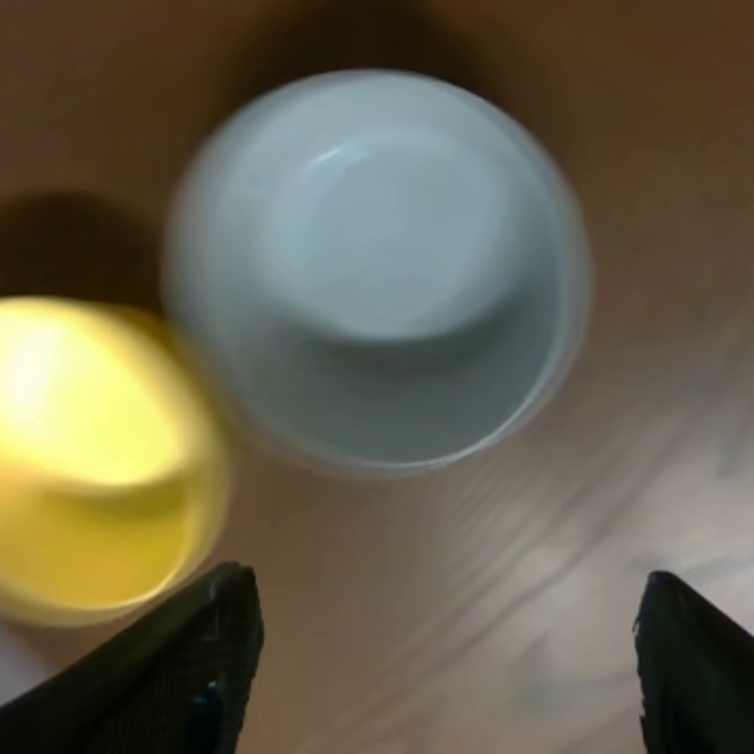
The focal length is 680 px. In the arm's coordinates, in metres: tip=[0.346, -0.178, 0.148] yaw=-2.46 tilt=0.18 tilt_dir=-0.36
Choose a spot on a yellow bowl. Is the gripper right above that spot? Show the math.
Yellow bowl: pixel (49, 459)
Spot straight below the gripper: (481, 358)
Gap right in the image ≈ -0.174 m
Gap up in the image ≈ -0.048 m
Image right, in the arm's axes = (cos(yaw), sin(yaw)) = (cos(-2.46), sin(-2.46)) = (-0.777, -0.630)
Image up, in the arm's axes = (-sin(yaw), cos(yaw)) = (0.630, -0.777)
Move = gap right × image right + gap up × image up = -0.174 × (-0.777, -0.630) + (-0.048) × (0.630, -0.777) = (0.105, 0.147) m
New position = tip + move = (0.346, -0.178) + (0.105, 0.147) = (0.451, -0.031) m
Length of the move = √(0.105² + 0.147²) = 0.181 m
Lined up (within 0.02 m)? 0.181 ≥ 0.02, so no
